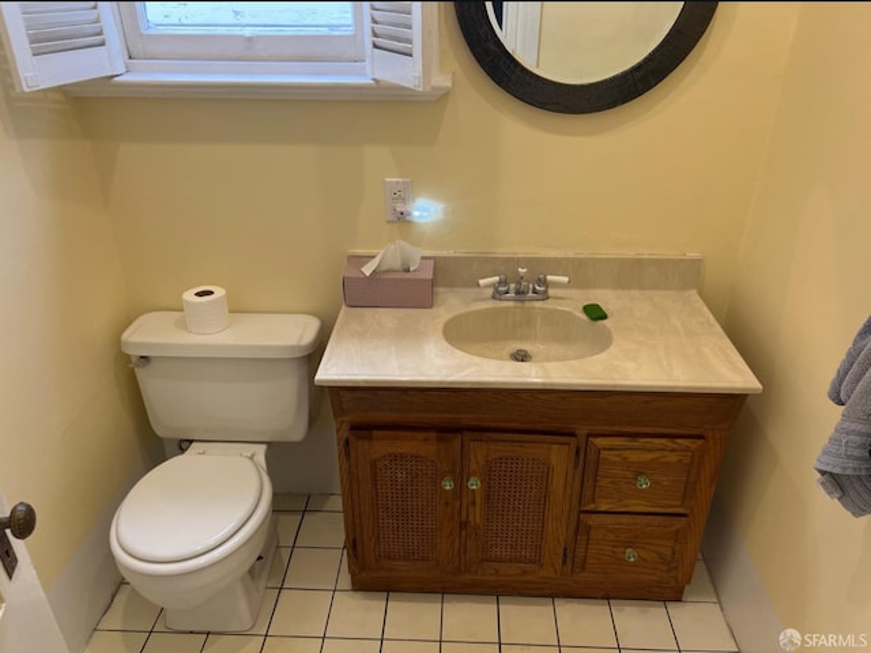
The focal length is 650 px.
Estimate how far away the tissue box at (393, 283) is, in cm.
167.9
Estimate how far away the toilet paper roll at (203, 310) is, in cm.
168.8
